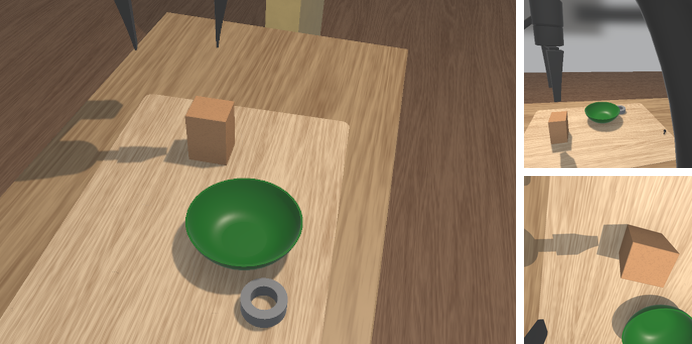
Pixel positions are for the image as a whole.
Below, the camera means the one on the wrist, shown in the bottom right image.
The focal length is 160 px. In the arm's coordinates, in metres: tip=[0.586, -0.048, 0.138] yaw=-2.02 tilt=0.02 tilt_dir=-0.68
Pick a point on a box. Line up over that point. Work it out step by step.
Box: pixel (646, 256)
Going straight down, the gripper lands at: (616, 238)
Gap right in the picture ≈ 0.036 m
Gap up in the picture ≈ 0.005 m (measured in the arm's xy plane; from this camera angle, the point appears below the landing spot)
Picture right, in the arm's axes = (cos(yaw), sin(yaw)) = (cos(-2.02), sin(-2.02)) = (-0.434, -0.901)
Picture up, in the arm's axes = (-sin(yaw), cos(yaw)) = (0.901, -0.434)
Move = gap right × picture right + gap up × picture up = 0.036 × (-0.434, -0.901) + 0.005 × (0.901, -0.434) = (-0.011, -0.035) m
Goal = tip + move = (0.586, -0.048) + (-0.011, -0.035) = (0.575, -0.083) m
Distance to move = √((-0.011)² + (-0.035)²) = 0.037 m
Lined up to begin with (within 0.02 m)? 0.037 ≥ 0.02, so no
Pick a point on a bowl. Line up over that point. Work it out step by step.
Bowl: pixel (659, 326)
Going straight down, the gripper lands at: (616, 238)
Gap right in the picture ≈ 0.090 m
Gap up in the picture ≈ -0.207 m
Picture right, in the arm's axes = (cos(yaw), sin(yaw)) = (cos(-2.02), sin(-2.02)) = (-0.434, -0.901)
Picture up, in the arm's axes = (-sin(yaw), cos(yaw)) = (0.901, -0.434)
Move = gap right × picture right + gap up × picture up = 0.090 × (-0.434, -0.901) + (-0.207) × (0.901, -0.434) = (-0.226, 0.009) m
Goal = tip + move = (0.586, -0.048) + (-0.226, 0.009) = (0.360, -0.039) m
Distance to move = √((-0.226)² + 0.009²) = 0.226 m
Lined up to begin with (within 0.02 m)? 0.226 ≥ 0.02, so no
